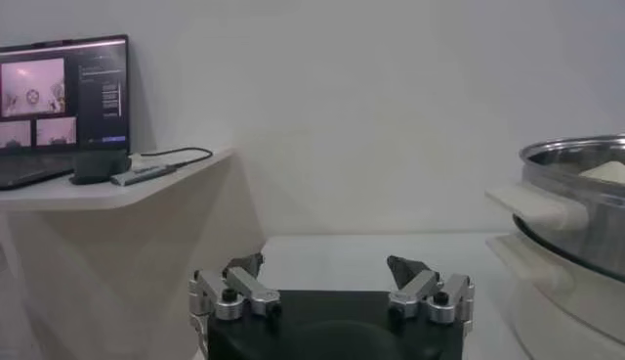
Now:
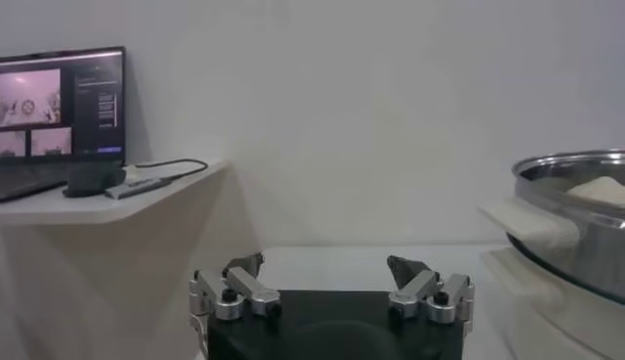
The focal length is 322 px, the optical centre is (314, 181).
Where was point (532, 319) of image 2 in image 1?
[538, 302]
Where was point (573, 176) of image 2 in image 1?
[581, 161]
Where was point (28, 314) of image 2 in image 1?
[38, 302]
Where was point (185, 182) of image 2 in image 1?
[190, 169]
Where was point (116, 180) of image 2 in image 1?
[122, 167]
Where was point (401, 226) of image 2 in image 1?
[406, 214]
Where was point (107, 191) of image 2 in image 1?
[114, 178]
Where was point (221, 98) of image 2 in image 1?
[224, 86]
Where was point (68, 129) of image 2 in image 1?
[73, 119]
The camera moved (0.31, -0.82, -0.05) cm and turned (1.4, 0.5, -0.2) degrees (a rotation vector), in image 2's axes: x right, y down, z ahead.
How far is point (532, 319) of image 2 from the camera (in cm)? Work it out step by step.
Same point in image 1: (538, 302)
Lens distortion: small
Corrected for the turn = (538, 302) rotated by (-1.4, -0.5, 0.2) degrees = (536, 311)
Disparity in y = 311 - 319 = -8 px, too small to triangulate
Depth: about 33.0 cm
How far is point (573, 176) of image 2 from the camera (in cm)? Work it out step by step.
Same point in image 1: (581, 161)
Lens distortion: small
Corrected for the turn = (581, 161) rotated by (-1.4, -0.5, 0.2) degrees = (576, 170)
Disparity in y = 170 - 176 = -6 px, too small to triangulate
Depth: about 39.5 cm
